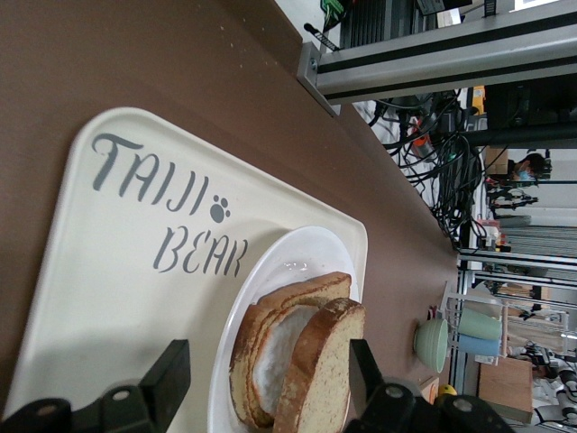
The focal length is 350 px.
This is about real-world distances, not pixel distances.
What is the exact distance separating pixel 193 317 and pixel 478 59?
0.289 meters

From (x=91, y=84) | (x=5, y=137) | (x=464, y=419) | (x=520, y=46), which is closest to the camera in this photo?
(x=464, y=419)

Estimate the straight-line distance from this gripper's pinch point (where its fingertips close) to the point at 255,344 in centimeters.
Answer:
9.5

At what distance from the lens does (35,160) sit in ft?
0.509

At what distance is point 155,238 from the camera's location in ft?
0.684

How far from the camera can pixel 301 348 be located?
24.6 centimetres

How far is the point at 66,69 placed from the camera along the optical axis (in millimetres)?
164

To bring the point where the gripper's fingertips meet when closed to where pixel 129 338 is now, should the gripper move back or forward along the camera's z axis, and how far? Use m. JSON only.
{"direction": "forward", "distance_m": 0.033}

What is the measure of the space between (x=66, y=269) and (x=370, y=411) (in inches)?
5.98

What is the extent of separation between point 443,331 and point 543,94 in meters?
0.595

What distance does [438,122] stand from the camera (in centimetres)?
72.3

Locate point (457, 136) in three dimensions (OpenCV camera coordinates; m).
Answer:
(0.364, -0.184, 0.761)

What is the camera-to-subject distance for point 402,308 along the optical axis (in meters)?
0.690

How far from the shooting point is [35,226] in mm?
157

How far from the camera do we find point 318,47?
363mm

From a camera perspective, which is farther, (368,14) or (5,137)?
(368,14)

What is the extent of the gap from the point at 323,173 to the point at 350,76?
0.342ft

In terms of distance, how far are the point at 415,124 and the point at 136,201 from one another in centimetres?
53.0

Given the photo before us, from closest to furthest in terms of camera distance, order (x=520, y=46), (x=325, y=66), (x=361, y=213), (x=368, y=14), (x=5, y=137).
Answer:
(x=5, y=137) < (x=520, y=46) < (x=325, y=66) < (x=368, y=14) < (x=361, y=213)

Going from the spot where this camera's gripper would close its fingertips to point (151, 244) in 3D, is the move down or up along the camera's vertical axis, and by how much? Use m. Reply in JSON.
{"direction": "up", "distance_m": 0.048}

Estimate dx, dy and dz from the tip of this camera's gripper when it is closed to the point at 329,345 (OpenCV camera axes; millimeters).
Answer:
(37, 26, 84)

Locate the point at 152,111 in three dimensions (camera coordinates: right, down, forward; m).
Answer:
(-0.081, -0.064, 0.204)

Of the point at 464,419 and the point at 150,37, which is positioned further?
the point at 150,37

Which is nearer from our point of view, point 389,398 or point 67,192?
point 389,398

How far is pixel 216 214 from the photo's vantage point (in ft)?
0.821

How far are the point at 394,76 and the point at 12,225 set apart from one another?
0.971 feet

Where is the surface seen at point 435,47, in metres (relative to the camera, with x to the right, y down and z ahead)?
(0.121, -0.145, 0.290)
